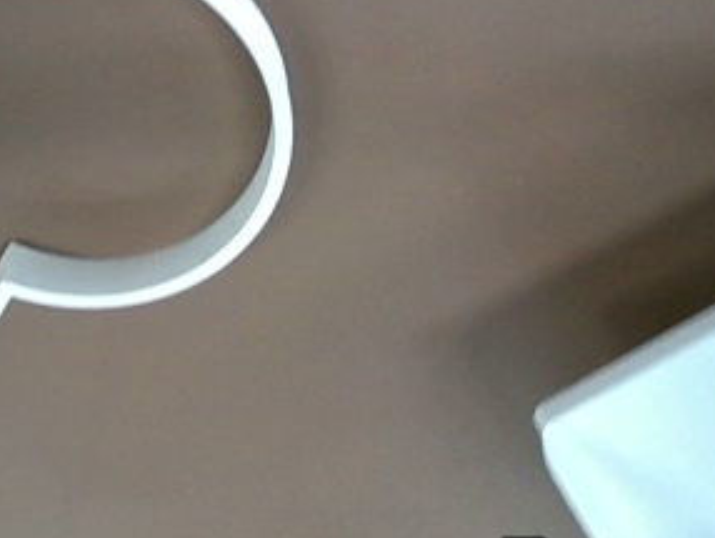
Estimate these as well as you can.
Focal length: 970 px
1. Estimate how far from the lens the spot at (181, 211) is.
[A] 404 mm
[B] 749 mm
[A]
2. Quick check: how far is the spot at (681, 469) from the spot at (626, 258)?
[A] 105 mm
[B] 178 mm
[A]
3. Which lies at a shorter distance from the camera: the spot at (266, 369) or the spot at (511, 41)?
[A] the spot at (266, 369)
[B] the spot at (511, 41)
[B]
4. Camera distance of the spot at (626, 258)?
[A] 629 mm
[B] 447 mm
[B]
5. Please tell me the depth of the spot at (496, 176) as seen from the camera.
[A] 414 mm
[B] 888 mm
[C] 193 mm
[A]
